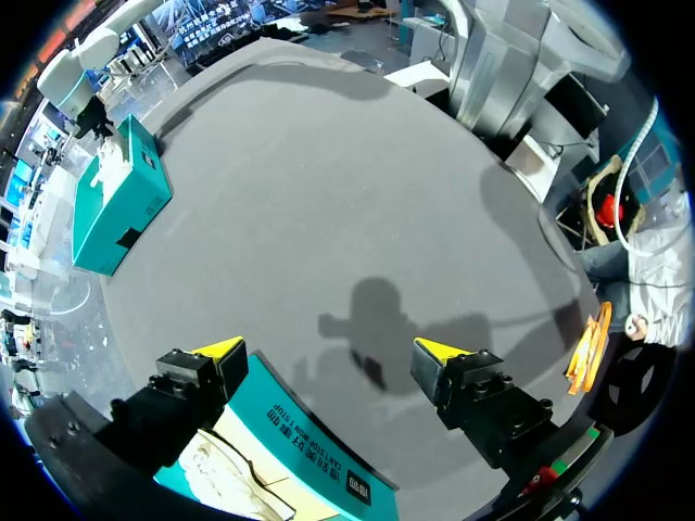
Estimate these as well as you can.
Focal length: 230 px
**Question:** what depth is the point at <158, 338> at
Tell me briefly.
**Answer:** Approximately 13.3 inches.

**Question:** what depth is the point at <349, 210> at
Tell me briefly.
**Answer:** Approximately 14.7 inches.

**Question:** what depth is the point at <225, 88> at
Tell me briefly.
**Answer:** Approximately 19.9 inches.

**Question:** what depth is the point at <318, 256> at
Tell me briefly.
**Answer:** Approximately 14.1 inches.

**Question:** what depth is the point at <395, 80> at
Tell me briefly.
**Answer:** Approximately 29.3 inches.

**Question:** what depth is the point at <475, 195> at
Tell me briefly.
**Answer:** Approximately 14.4 inches.

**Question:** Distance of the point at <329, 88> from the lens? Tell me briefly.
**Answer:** Approximately 18.0 inches.

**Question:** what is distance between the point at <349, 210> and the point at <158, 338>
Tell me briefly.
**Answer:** 18.0 inches

